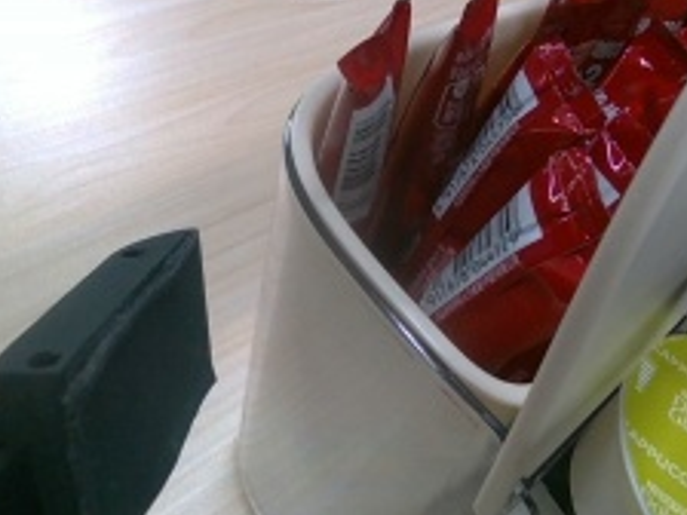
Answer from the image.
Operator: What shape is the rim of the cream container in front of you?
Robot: The rim curves around in a rounded shape.
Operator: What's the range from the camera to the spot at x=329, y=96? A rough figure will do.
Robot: The camera is 13 cm from the spot at x=329, y=96.
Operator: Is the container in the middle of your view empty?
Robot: No, it isn't.
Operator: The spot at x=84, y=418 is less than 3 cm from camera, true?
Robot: No.
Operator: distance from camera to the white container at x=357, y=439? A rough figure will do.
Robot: About 13 cm.
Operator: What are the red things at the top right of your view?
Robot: Shiny red sachets
